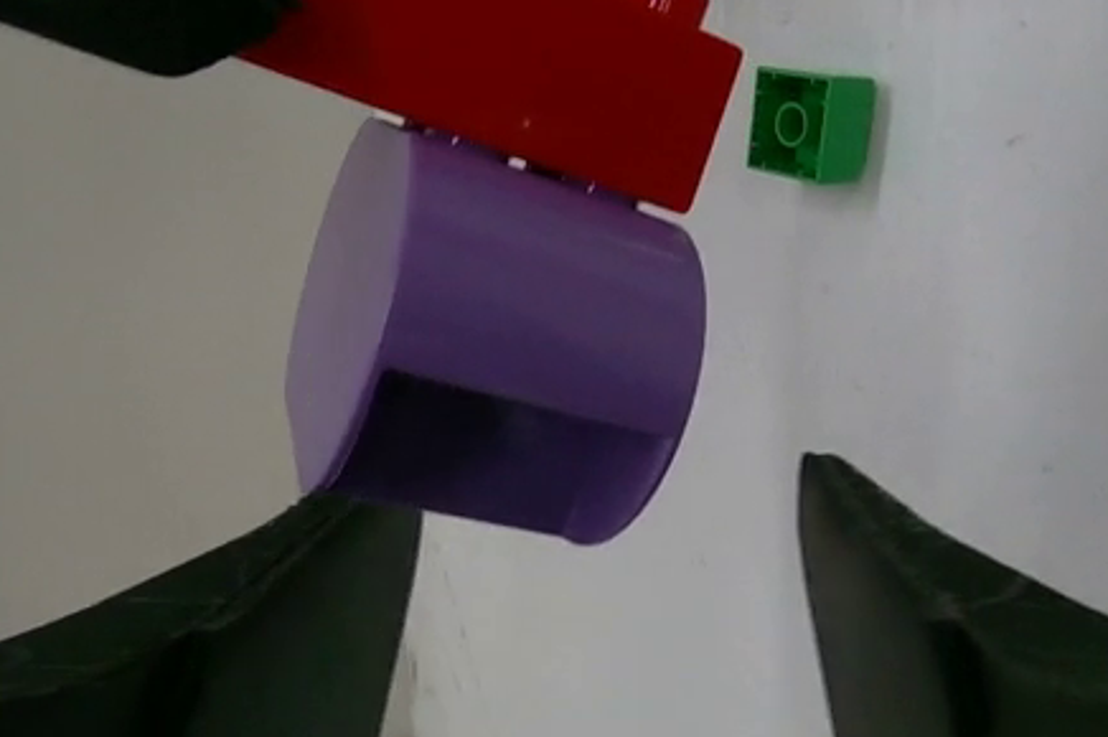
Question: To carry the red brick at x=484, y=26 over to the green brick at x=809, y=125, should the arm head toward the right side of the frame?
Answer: Yes.

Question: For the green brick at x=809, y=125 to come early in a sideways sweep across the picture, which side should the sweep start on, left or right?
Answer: Right.

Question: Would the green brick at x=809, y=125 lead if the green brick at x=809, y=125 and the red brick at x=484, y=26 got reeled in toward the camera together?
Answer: No.

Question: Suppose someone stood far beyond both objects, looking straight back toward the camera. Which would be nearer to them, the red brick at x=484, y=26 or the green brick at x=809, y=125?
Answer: The green brick.

